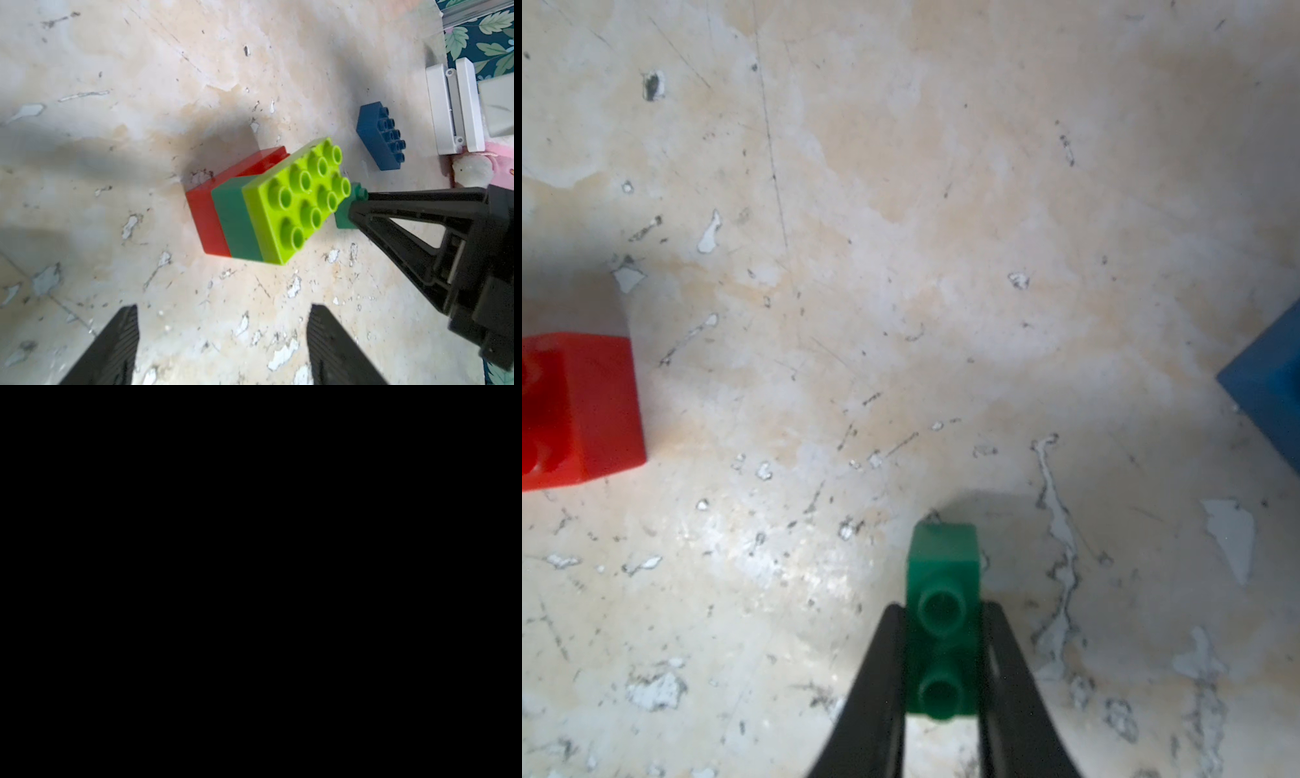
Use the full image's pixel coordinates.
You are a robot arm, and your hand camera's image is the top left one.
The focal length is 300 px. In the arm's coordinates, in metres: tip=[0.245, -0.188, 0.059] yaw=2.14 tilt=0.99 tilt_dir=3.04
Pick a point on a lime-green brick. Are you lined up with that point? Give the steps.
Lime-green brick: pixel (296, 200)
Spot straight below the gripper: (149, 297)
Gap right in the picture ≈ 0.040 m
Gap up in the picture ≈ 0.038 m
Picture right, in the arm's axes = (cos(yaw), sin(yaw)) = (cos(2.14), sin(2.14)) = (-0.539, 0.842)
Picture up, in the arm's axes = (-sin(yaw), cos(yaw)) = (-0.842, -0.539)
Move = gap right · picture right + gap up · picture up = 0.040 · (-0.539, 0.842) + 0.038 · (-0.842, -0.539) = (-0.054, 0.013) m
New position = tip + move = (0.245, -0.188) + (-0.054, 0.013) = (0.191, -0.175) m
Distance to move = √((-0.054)² + 0.013²) = 0.056 m
Lined up (within 0.02 m)? 0.056 ≥ 0.02, so no
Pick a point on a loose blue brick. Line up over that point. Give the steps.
Loose blue brick: pixel (382, 133)
Spot straight below the gripper: (149, 297)
Gap right in the picture ≈ 0.222 m
Gap up in the picture ≈ 0.108 m
Picture right, in the arm's axes = (cos(yaw), sin(yaw)) = (cos(2.14), sin(2.14)) = (-0.539, 0.842)
Picture up, in the arm's axes = (-sin(yaw), cos(yaw)) = (-0.842, -0.539)
Move = gap right · picture right + gap up · picture up = 0.222 · (-0.539, 0.842) + 0.108 · (-0.842, -0.539) = (-0.211, 0.129) m
New position = tip + move = (0.245, -0.188) + (-0.211, 0.129) = (0.034, -0.059) m
Distance to move = √((-0.211)² + 0.129²) = 0.247 m
Lined up before moving (within 0.02 m)? 0.247 ≥ 0.02, so no
